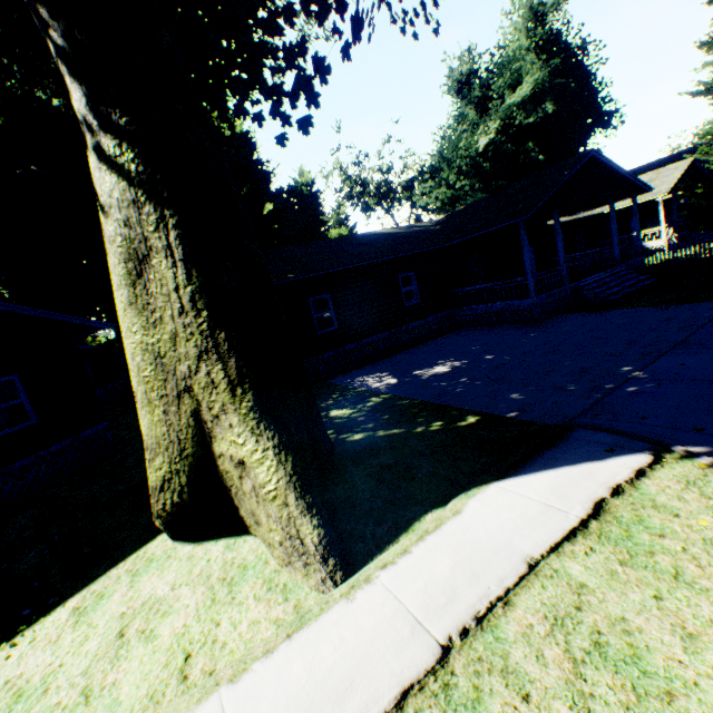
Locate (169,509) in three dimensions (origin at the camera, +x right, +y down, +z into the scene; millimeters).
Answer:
(-3067, 2518, 5859)

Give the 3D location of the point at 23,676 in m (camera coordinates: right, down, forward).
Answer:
(-3.88, 3.73, 4.16)

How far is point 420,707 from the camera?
2.74 metres

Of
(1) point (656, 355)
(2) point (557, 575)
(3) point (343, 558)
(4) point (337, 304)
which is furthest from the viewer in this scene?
(4) point (337, 304)

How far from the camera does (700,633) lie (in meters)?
2.74

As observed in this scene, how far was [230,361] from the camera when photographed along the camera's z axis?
17.3 feet

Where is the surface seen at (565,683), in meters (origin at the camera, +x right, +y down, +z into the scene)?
(1.56, 2.44, 2.66)

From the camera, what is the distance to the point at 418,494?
18.4 ft

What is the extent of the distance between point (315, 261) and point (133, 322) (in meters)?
10.9

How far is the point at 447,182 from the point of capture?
1901 inches

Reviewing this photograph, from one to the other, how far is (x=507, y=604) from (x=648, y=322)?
1168 cm

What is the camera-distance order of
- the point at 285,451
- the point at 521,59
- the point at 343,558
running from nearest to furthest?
the point at 343,558, the point at 285,451, the point at 521,59

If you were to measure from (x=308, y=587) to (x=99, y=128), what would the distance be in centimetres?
708

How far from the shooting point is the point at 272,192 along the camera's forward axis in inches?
2404

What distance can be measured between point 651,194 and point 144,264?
36.4m

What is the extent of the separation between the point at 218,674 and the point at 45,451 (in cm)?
1138

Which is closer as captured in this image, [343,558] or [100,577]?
[343,558]

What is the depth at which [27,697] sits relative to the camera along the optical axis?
387 cm

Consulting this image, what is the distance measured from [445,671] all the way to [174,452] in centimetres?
471

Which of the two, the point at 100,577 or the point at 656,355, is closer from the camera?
the point at 100,577

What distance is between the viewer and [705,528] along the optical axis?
3.60 meters

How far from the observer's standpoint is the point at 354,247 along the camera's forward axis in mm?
18109

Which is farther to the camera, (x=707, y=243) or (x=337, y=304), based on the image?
(x=707, y=243)
